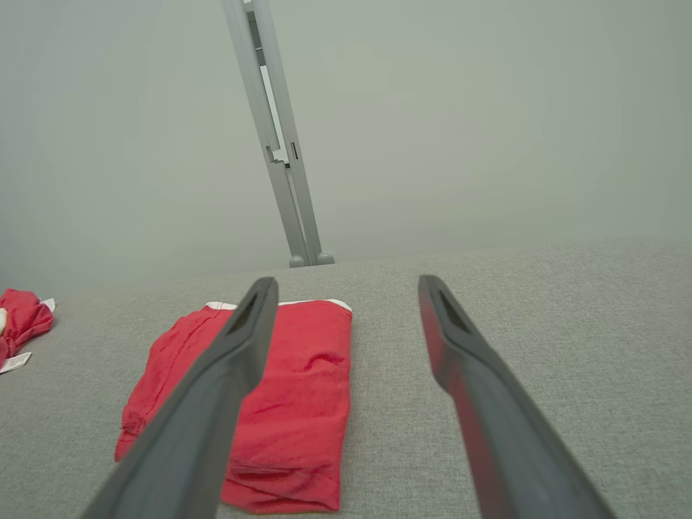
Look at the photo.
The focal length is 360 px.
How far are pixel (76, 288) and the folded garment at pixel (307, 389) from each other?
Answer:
Approximately 101.4 cm.
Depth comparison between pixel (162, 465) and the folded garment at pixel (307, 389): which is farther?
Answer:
The folded garment at pixel (307, 389), it's more distant.
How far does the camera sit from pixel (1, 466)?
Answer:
That's 28.0 cm.
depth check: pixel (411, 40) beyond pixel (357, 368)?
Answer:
yes
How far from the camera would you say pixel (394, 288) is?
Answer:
I'd say 42.3 cm.
